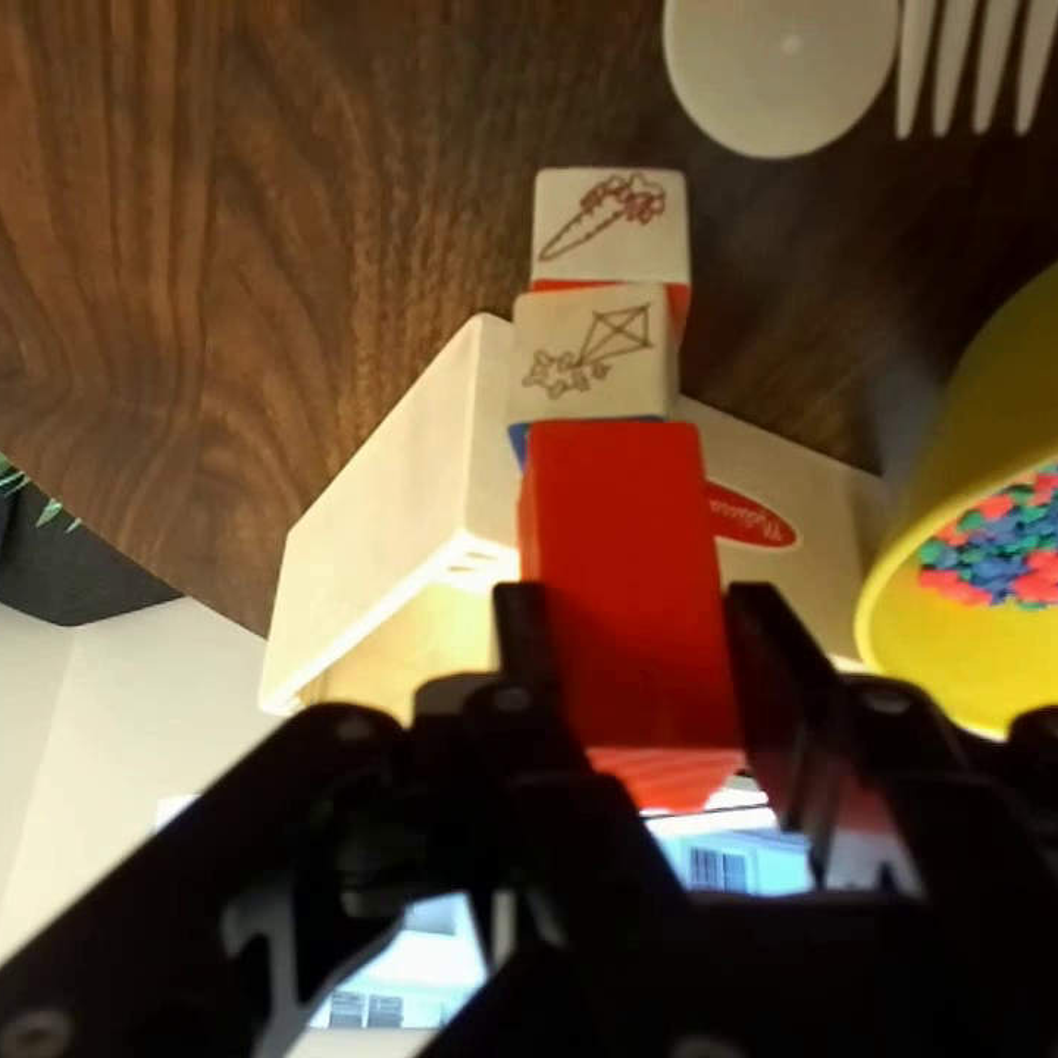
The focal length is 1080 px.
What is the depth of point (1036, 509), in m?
0.254
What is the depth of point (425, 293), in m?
0.253
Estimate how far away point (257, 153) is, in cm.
22.1
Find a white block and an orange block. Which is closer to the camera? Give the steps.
White block: pixel (607, 210), depth ≈ 21.0 cm
Orange block: pixel (613, 504), depth ≈ 17.3 cm
Depths: 17.3 < 21.0
Closer to the camera: orange block
